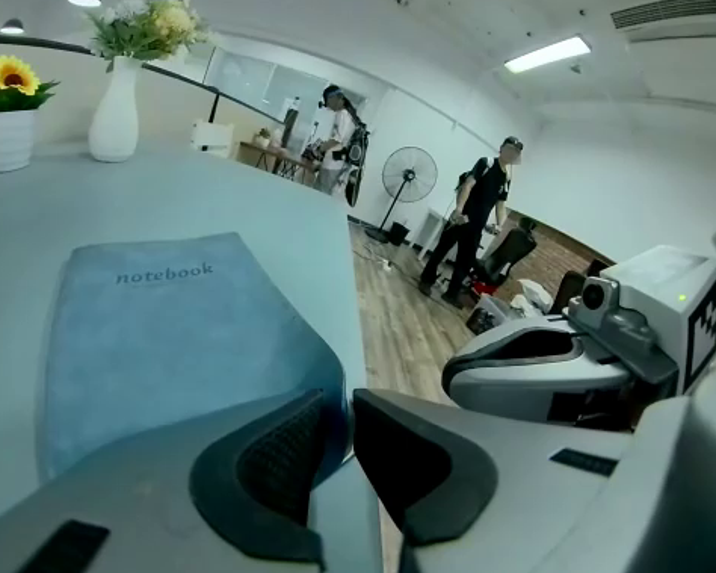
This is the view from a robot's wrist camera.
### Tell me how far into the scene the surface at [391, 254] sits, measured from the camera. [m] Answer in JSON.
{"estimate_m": 3.05}

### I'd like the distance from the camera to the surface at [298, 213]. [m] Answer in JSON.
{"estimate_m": 0.41}

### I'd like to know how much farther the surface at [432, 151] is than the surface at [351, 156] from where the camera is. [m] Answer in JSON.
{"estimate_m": 0.99}

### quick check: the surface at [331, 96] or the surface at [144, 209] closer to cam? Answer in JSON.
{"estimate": "surface at [144, 209]"}

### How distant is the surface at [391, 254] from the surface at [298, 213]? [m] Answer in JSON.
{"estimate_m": 2.72}

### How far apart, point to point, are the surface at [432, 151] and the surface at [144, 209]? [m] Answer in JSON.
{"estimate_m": 3.72}

